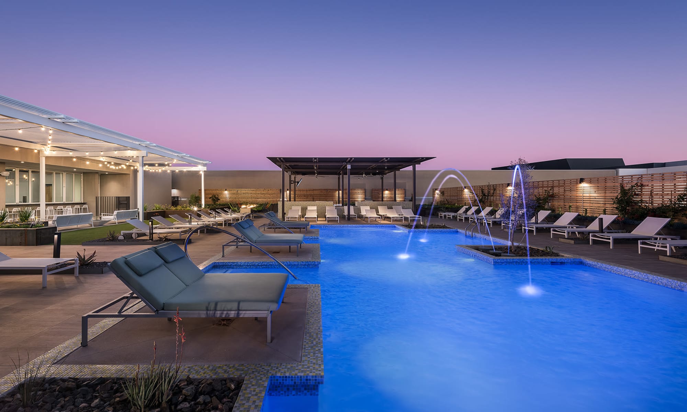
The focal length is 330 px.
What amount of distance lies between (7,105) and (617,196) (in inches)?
640

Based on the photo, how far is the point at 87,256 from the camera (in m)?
6.39

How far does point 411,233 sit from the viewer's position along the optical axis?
11.8 m

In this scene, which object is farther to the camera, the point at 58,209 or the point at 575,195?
the point at 58,209

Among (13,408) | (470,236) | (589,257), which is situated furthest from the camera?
(470,236)

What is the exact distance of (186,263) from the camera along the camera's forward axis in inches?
141

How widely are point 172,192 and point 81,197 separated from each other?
21.1 ft

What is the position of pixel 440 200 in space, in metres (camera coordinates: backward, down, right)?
(-21.89, -0.35, 6.38)

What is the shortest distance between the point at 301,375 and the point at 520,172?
682 cm

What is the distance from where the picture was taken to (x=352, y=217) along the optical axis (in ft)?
57.4

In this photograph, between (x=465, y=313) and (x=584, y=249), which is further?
(x=584, y=249)

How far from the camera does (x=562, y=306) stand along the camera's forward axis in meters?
4.39

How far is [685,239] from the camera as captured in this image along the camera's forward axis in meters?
8.02

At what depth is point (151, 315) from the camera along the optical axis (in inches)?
106

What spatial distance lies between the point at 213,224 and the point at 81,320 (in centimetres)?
933

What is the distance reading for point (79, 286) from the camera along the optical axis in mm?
4473

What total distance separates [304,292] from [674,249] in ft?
27.7

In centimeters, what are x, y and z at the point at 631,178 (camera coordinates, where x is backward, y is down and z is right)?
(-1021, -85, 880)

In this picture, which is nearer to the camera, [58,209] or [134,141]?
[134,141]

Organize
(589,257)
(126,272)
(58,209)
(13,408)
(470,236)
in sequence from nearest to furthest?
(13,408) < (126,272) < (589,257) < (470,236) < (58,209)

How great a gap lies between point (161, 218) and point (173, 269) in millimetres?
8091

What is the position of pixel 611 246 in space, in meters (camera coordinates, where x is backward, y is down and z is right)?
(-8.22, 1.00, 6.61)

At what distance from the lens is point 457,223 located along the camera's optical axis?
14.7 m
